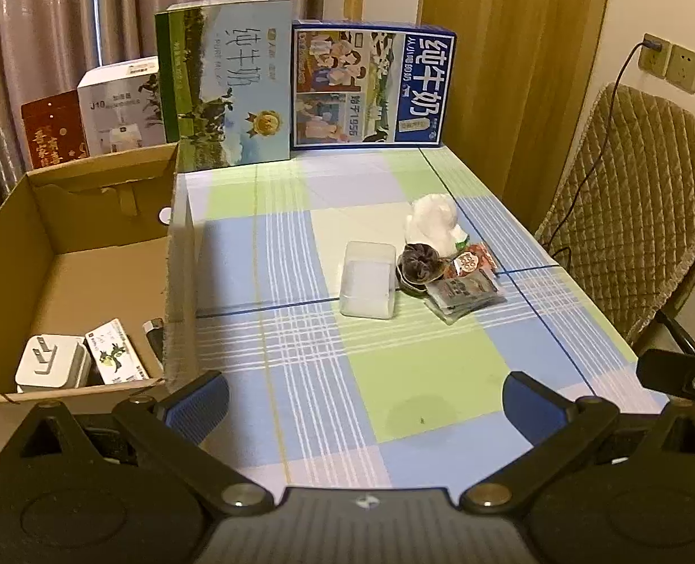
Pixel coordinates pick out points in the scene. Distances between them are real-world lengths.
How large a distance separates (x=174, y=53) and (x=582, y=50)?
0.91 m

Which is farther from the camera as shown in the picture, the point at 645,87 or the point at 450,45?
the point at 645,87

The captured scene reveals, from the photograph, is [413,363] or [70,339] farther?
[413,363]

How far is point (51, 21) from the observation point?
39.37 inches

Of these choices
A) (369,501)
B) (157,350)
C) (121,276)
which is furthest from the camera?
(121,276)

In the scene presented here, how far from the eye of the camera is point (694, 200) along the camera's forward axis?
592 mm

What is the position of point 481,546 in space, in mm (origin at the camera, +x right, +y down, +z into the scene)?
(18, 38, 48)

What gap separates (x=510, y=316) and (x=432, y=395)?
0.15 metres

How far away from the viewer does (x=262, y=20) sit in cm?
51.4

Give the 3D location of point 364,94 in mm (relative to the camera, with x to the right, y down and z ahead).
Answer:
(27, -323, 670)

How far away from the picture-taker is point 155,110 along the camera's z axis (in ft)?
1.83

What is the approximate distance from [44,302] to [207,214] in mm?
259

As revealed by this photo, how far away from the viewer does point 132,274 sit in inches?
18.02

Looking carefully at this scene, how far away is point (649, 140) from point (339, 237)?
71.1cm

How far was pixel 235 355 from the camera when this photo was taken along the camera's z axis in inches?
15.27

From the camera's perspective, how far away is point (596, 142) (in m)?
0.82

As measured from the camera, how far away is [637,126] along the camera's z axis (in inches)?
27.71
